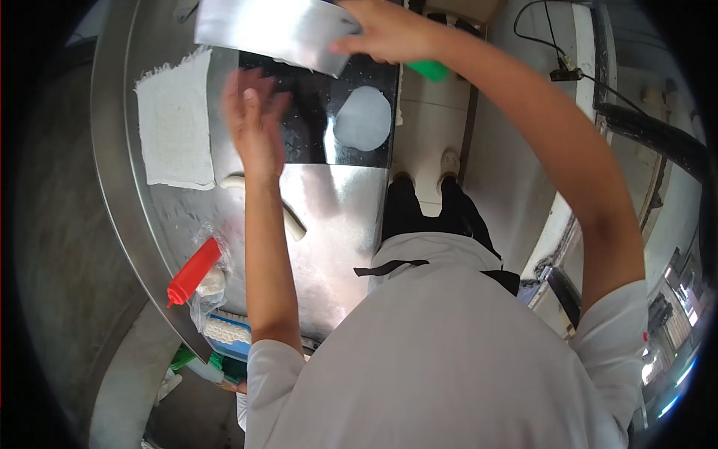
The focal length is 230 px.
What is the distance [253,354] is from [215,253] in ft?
1.303

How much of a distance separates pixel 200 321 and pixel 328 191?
0.691 metres

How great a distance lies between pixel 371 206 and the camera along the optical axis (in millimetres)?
504

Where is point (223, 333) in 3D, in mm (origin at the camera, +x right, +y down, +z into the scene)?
(-572, 412, 723)

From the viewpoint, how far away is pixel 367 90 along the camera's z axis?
0.351 m

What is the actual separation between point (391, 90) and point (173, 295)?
65.3 centimetres

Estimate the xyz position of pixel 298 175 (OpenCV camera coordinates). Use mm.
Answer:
(-142, -114, 459)

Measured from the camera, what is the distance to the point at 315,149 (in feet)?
1.359

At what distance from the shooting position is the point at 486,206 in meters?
0.904

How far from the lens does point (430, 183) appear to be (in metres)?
1.290

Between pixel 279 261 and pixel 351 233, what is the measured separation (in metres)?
0.252

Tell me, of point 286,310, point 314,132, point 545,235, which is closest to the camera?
point 286,310

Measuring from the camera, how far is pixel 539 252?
539 mm

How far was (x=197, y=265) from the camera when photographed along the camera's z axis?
485 mm

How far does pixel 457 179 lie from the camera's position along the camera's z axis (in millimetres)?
1189

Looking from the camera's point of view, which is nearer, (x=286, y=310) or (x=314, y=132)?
(x=286, y=310)

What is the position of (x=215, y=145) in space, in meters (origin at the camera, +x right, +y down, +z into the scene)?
(-0.356, -0.200, 0.431)

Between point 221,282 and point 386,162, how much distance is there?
610 mm

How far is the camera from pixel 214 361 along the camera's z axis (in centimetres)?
121.9

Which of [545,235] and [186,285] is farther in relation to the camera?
[545,235]

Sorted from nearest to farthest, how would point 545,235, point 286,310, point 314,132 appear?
point 286,310 → point 314,132 → point 545,235

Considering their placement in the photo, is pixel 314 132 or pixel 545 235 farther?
pixel 545 235

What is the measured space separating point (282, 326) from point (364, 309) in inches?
5.03
